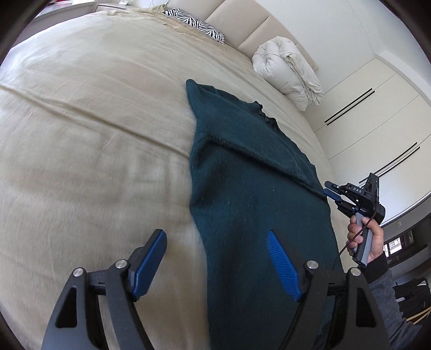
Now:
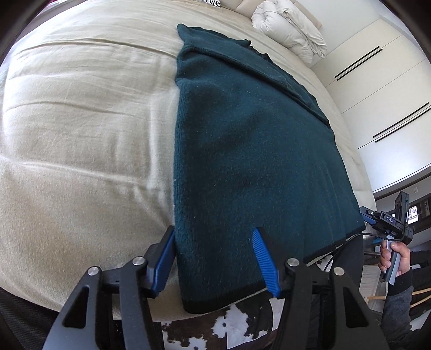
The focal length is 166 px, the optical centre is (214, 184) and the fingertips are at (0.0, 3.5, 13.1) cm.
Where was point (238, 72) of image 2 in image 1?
[253, 167]
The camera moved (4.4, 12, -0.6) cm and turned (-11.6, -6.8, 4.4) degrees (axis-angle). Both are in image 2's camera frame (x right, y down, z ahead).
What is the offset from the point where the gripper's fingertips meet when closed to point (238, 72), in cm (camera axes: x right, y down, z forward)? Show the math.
In image 1: (253, 167)
Lens distortion: too large to triangulate
Depth by eye ~ 23.9 cm
Right of the camera ~ 4.1 cm
Down from the camera ~ -19.8 cm
From the fingertips = (right, down, depth) - fingertips = (4.1, -19.8, 23.9) - (0.0, 3.5, 13.1) = (4.1, -23.3, 10.8) cm
Between the fingers? no
